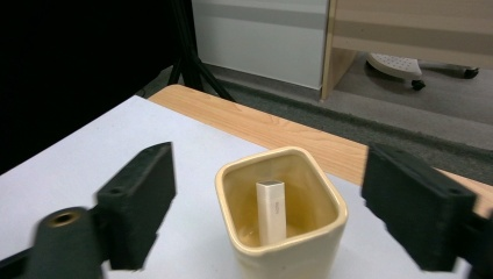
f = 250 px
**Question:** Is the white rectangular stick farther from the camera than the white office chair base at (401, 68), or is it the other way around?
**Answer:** the white office chair base

